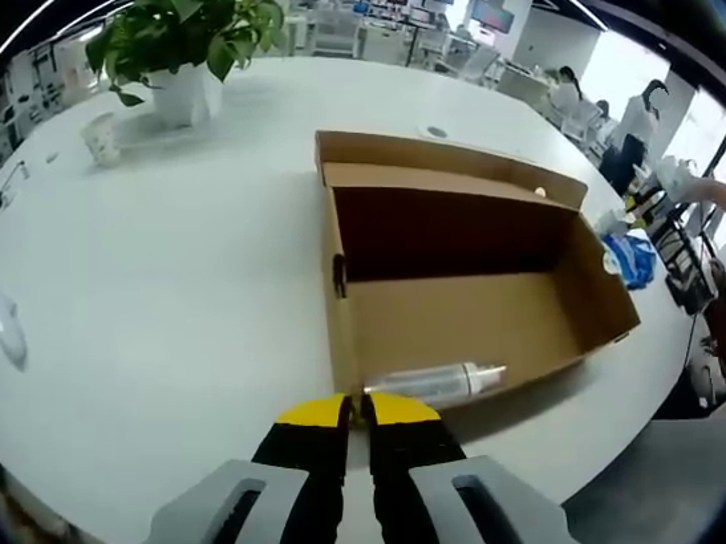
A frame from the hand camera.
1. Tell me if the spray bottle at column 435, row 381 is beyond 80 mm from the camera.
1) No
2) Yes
2
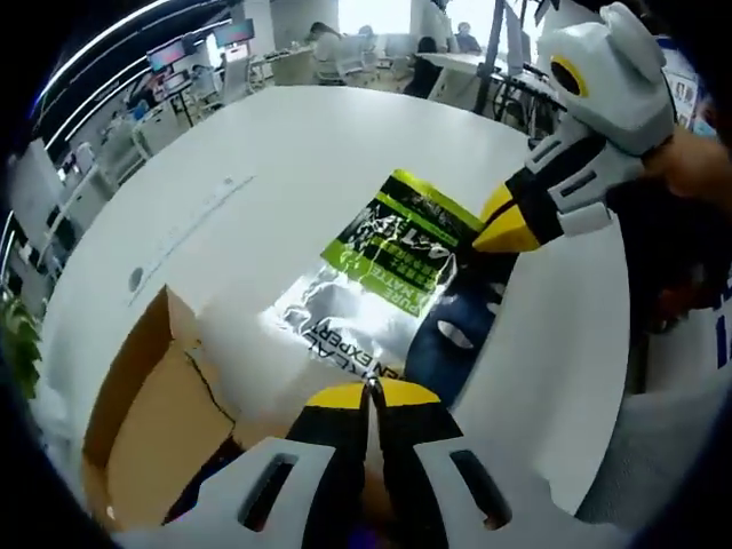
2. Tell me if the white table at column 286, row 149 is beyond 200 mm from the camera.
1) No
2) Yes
2
